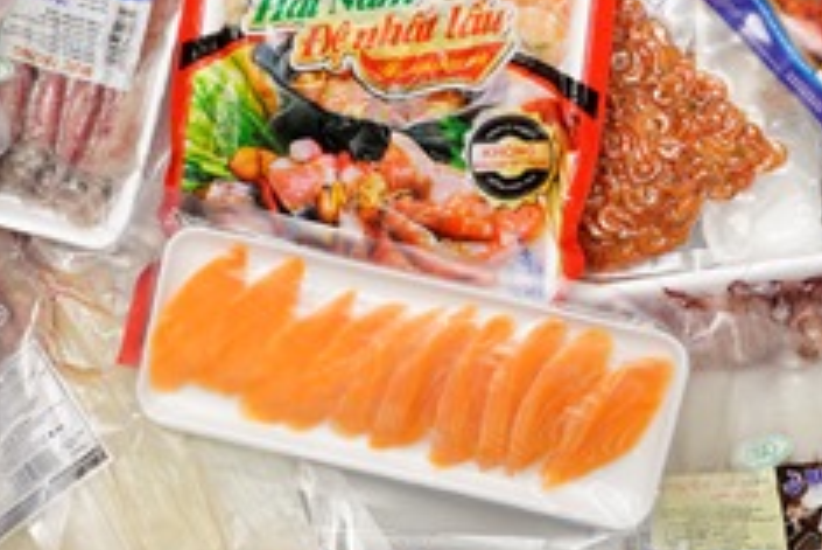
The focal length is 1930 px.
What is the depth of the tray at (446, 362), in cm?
87.5
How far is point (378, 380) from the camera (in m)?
0.864
